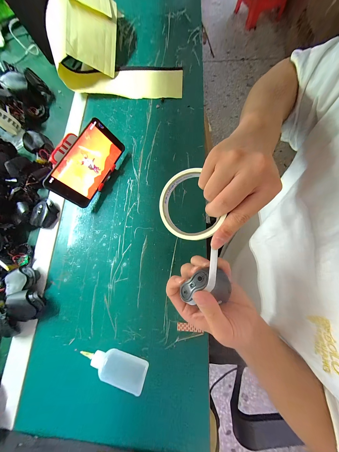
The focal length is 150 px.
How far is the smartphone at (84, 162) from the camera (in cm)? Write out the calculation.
Edges: (112, 133), (62, 197)
Real span across the view: about 15.9 cm
Apparent span = sqrt((112 - 62)^2 + (197 - 133)^2) = 81 px
Distance = focal length * real span / apparent span = 150 * 15.9 / 81 = 29.4 cm
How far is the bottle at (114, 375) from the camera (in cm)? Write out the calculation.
Edges: (80, 352), (144, 380)
Real span across the view: about 10.9 cm
Apparent span = sqrt((144 - 80)^2 + (380 - 352)^2) = 70 px
Distance = focal length * real span / apparent span = 150 * 10.9 / 70 = 23.4 cm
